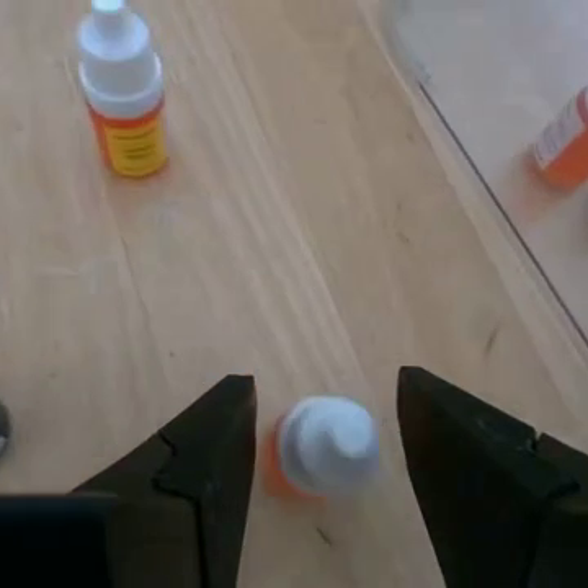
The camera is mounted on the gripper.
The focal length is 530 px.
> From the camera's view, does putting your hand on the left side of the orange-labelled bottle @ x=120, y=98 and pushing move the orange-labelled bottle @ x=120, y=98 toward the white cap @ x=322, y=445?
Yes
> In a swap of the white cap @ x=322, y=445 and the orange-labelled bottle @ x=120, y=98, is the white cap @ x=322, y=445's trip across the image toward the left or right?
Left
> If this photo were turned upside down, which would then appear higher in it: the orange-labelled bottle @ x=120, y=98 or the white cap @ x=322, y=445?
The white cap
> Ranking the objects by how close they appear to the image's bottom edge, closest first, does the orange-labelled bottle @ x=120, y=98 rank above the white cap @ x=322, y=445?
No
